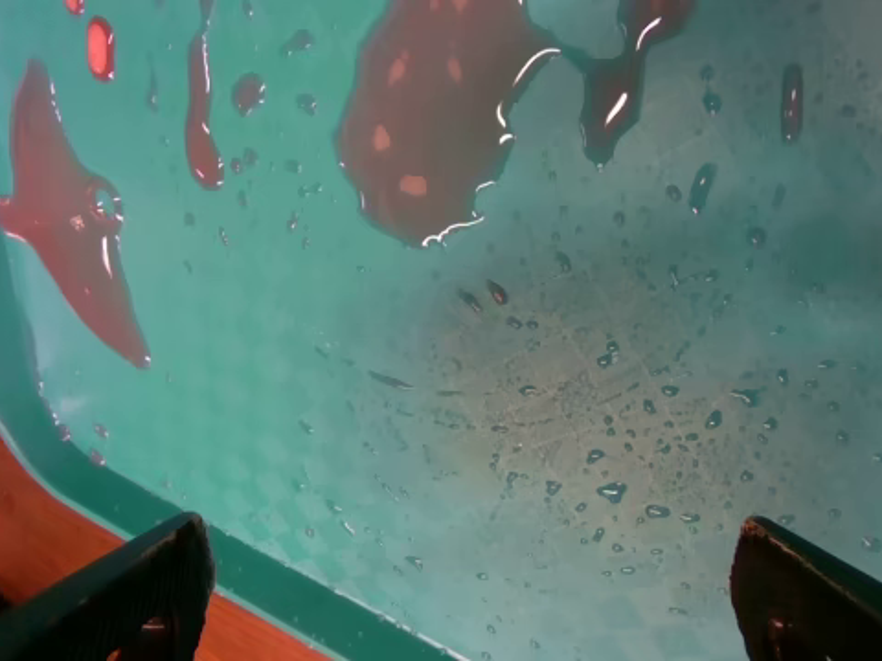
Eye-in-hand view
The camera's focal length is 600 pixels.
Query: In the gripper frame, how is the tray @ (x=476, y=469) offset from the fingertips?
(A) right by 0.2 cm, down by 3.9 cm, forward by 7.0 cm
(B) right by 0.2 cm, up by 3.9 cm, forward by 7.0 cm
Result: A
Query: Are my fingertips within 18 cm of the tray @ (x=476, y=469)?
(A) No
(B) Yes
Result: B
